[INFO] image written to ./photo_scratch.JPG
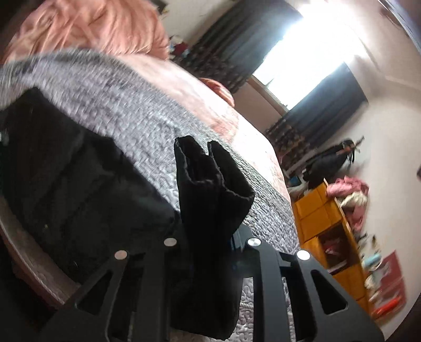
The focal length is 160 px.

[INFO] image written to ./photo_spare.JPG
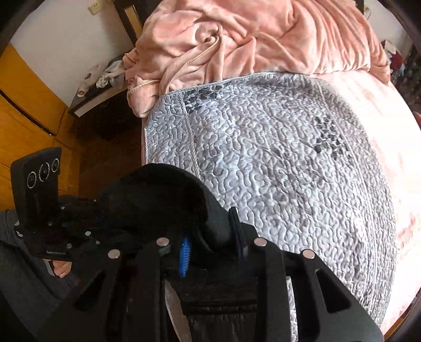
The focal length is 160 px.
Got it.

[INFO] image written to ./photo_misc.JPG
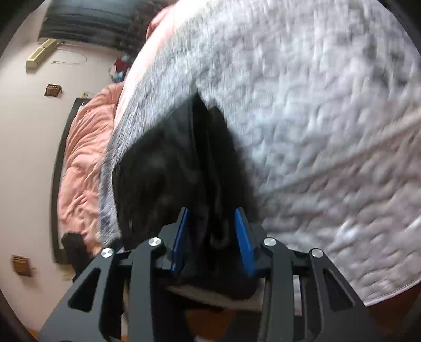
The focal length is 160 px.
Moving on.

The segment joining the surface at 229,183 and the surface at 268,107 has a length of 8.8 cm.
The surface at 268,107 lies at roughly 14.2 cm from the camera.
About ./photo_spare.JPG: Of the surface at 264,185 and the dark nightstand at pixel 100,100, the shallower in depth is the surface at 264,185.
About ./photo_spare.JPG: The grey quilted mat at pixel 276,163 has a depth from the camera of 38.8 cm.
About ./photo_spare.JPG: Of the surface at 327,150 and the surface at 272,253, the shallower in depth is the surface at 272,253.
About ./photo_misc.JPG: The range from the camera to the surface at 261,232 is 8.7 cm.
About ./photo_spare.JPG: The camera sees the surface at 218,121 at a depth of 44.9 cm.
